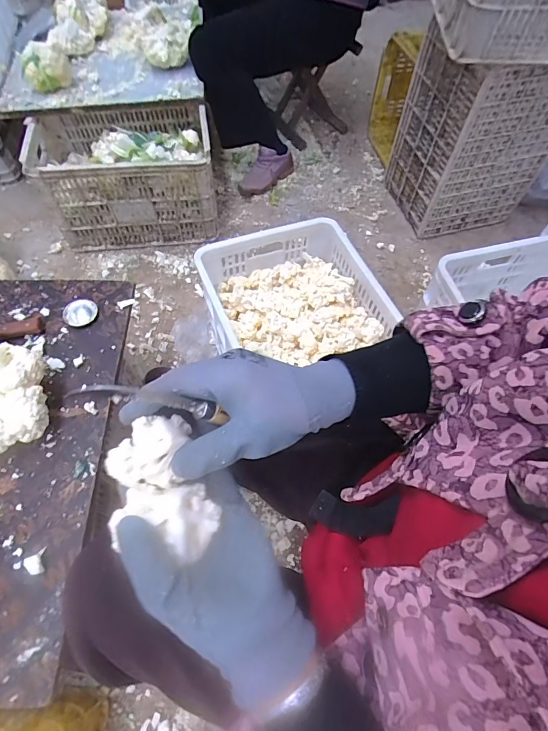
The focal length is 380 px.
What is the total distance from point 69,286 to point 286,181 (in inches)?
39.73

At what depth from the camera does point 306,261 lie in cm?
102.1

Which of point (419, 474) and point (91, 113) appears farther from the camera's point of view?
point (91, 113)

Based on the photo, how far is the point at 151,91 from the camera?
1191 millimetres

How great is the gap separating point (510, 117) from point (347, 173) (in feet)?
2.13

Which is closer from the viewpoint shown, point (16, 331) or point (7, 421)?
point (7, 421)

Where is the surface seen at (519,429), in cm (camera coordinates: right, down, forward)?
(15.5, 4.1, 24.3)

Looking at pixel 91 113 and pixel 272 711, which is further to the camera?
pixel 91 113

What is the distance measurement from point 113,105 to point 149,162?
0.31 m

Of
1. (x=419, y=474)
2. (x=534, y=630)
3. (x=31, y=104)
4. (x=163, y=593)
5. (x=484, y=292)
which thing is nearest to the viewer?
(x=534, y=630)

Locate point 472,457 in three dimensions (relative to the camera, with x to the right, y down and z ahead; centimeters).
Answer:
(13.6, 6.3, 26.3)

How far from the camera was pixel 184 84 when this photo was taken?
1238 mm

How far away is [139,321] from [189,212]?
0.39m

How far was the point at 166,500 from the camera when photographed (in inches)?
10.58

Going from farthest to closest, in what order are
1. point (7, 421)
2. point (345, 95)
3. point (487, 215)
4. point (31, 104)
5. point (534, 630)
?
point (345, 95) → point (487, 215) → point (31, 104) → point (7, 421) → point (534, 630)

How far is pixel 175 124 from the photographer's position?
1315 millimetres

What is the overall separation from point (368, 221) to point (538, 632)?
1.42 metres

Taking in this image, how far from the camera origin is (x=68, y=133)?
1.30m

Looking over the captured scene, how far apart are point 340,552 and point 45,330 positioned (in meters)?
0.70

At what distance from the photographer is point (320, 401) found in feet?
0.98

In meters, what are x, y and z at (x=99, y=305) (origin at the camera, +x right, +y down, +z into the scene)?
(-0.366, -0.126, 0.804)

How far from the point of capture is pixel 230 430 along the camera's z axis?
0.28m

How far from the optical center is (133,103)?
119.0 centimetres
